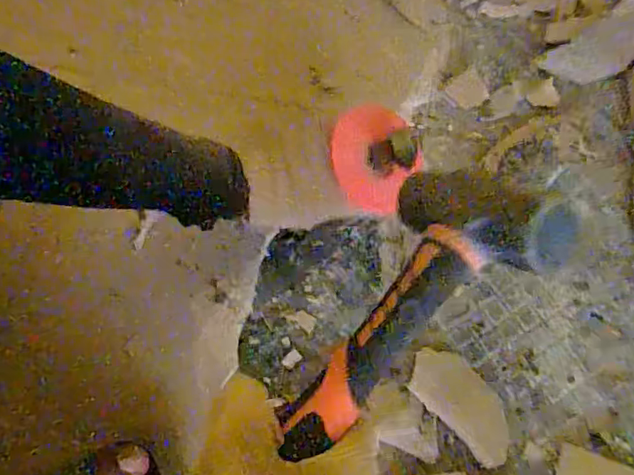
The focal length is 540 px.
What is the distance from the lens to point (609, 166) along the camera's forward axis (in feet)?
1.464

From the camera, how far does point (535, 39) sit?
0.504m

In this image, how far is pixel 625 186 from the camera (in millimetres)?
438

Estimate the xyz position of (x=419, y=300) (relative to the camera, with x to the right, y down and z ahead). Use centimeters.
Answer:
(8.3, 5.1, 43.0)

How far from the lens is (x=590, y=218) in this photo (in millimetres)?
441

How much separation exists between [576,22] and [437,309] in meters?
0.315

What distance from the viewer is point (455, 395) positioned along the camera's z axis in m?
0.409

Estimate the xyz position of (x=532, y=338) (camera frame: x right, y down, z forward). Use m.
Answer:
(0.173, 0.081, 0.418)

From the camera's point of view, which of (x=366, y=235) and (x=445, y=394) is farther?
(x=366, y=235)

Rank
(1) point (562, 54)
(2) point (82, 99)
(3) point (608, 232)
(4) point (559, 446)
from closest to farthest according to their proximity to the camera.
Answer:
(2) point (82, 99)
(4) point (559, 446)
(3) point (608, 232)
(1) point (562, 54)

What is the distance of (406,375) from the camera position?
41.5 centimetres

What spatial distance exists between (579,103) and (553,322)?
0.662ft

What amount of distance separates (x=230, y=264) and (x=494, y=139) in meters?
0.259

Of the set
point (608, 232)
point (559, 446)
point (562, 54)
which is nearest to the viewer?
point (559, 446)

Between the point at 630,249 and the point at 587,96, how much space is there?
146 mm

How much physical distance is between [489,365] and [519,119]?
0.731 ft

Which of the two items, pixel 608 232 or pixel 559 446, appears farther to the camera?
pixel 608 232

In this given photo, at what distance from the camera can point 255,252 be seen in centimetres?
46.1

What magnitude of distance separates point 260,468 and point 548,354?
0.239m

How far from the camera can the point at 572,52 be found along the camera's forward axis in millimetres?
488

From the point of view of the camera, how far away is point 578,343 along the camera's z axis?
0.412 meters

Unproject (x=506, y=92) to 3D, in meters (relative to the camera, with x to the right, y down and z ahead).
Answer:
(0.176, -0.135, 0.487)
